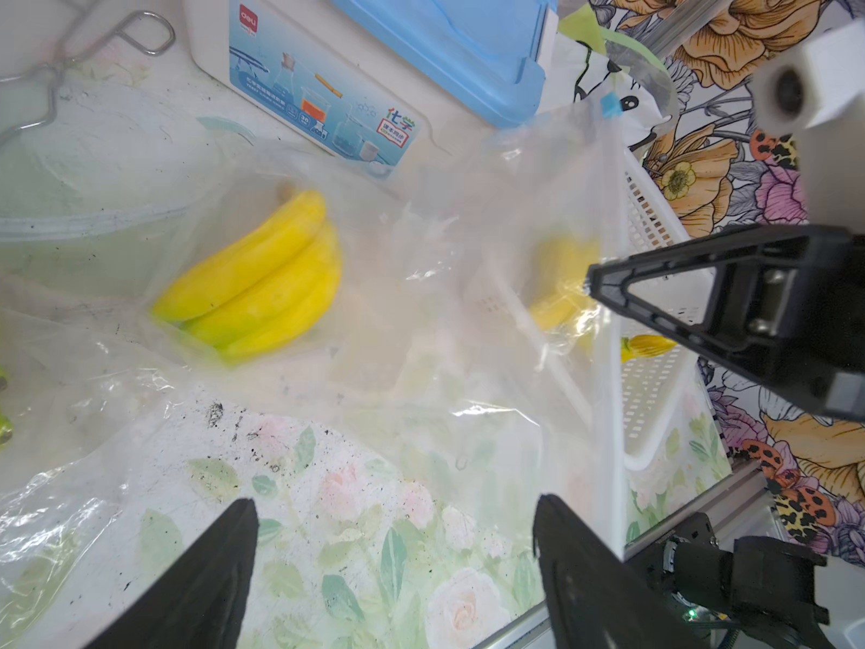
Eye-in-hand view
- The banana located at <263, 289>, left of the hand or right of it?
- left
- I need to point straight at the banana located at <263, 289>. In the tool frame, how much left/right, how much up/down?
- left by 10.8 centimeters; down by 2.5 centimeters
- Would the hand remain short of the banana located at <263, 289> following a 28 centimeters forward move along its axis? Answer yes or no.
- no
